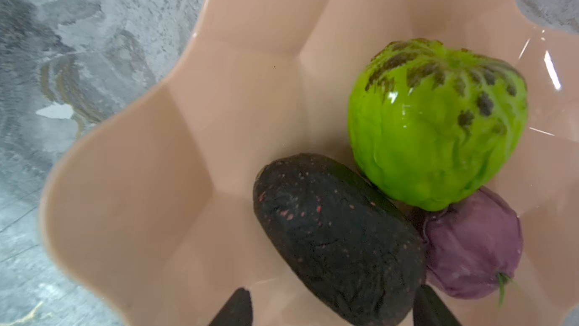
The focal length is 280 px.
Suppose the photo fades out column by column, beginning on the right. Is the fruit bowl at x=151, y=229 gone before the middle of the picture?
no

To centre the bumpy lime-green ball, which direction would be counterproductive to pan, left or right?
left

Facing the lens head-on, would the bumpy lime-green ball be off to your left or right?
left

